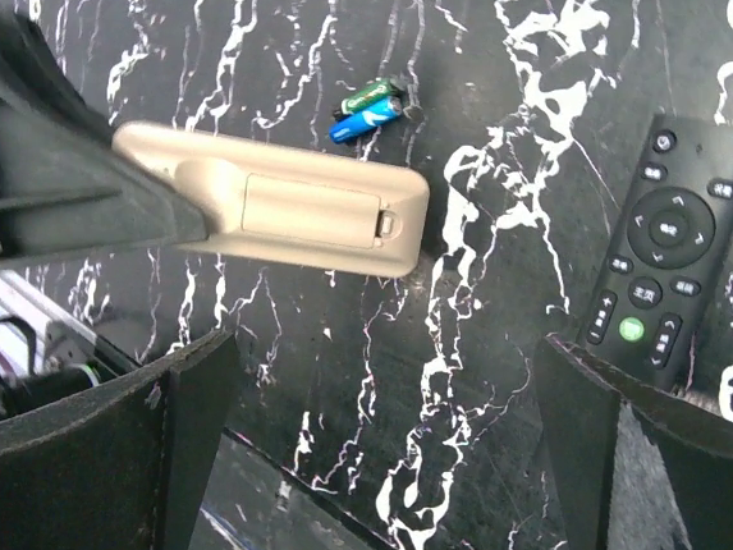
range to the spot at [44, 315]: 0.55 metres
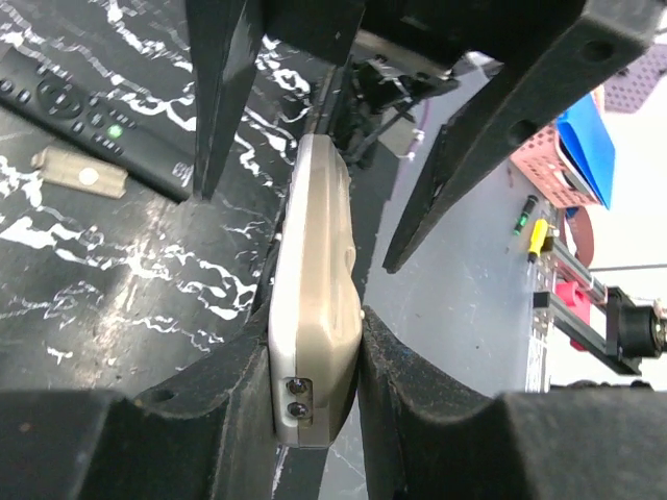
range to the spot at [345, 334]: 0.11 metres
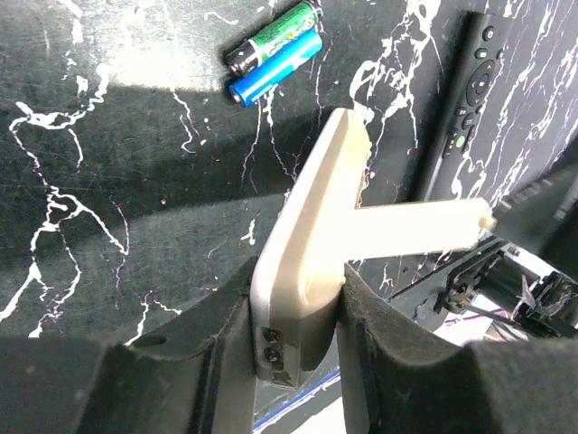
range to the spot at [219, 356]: 0.07 metres
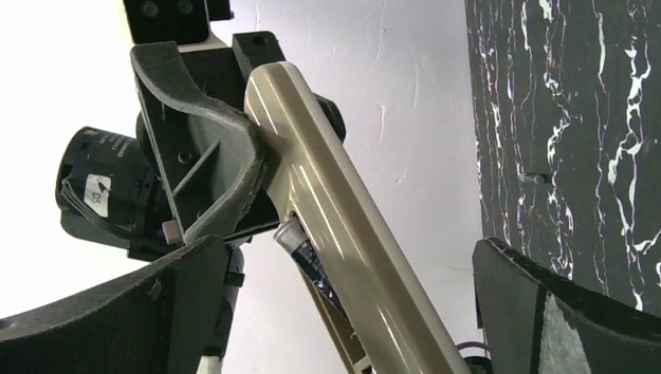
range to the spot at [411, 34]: 0.71 metres
